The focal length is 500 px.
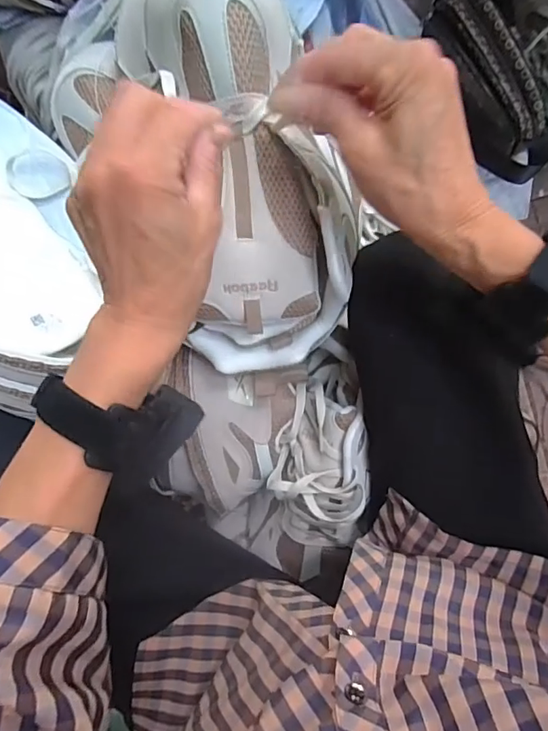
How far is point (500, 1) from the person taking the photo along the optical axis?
76.6cm

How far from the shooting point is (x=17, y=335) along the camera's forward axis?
43.0 cm

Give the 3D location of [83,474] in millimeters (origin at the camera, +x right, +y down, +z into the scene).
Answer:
(-95, 55, 253)

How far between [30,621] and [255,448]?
0.683ft

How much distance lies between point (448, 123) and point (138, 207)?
0.488 feet

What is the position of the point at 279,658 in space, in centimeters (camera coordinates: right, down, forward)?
(0.4, 19.1, 31.4)

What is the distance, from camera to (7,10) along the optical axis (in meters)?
0.457

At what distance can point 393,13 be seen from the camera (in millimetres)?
766

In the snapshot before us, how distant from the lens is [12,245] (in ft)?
1.392

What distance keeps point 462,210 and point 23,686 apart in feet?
0.966

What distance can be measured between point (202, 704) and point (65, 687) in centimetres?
13.7

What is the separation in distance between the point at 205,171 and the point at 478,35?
0.561 metres

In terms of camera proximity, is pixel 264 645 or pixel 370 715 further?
pixel 264 645

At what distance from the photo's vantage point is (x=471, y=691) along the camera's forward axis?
217 millimetres

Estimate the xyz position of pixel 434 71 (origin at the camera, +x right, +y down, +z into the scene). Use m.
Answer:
(0.070, -0.127, 0.217)

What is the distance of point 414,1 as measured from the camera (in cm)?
78.0

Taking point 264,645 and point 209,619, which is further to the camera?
point 209,619

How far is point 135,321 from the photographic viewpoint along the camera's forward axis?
0.842 feet

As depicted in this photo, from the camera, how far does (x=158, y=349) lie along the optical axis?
0.262m

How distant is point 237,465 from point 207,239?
20.9 centimetres

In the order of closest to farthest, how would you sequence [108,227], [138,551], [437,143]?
[437,143] → [108,227] → [138,551]

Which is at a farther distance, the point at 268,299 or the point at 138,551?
the point at 138,551

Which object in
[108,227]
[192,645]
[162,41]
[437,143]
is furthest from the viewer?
[192,645]
